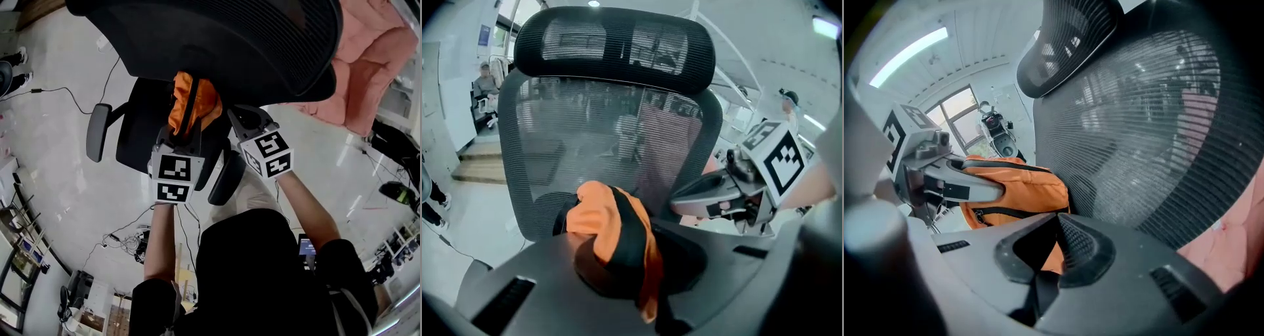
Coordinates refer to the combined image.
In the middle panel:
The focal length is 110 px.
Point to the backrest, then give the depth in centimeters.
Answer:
(603,124), 19.8 centimeters

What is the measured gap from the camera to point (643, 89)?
18.4 cm

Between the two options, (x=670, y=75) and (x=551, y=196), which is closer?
(x=670, y=75)

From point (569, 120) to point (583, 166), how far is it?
0.097 meters

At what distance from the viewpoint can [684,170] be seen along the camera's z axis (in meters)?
0.250

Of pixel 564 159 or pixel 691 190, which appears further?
pixel 564 159

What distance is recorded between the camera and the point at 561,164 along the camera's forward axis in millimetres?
204

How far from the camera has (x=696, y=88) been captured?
0.157 m

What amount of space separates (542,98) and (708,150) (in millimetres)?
376

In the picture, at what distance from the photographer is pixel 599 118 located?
0.194 metres

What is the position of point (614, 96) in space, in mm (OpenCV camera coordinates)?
(-35, -139, 185)

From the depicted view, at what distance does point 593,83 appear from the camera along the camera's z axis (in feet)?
0.553

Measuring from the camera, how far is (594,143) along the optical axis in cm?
20.8

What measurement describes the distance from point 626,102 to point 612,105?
28 mm

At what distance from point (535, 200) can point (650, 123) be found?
317 mm

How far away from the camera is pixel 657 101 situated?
195 mm

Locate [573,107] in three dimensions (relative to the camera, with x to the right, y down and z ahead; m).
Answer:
(-0.111, -0.115, 0.174)
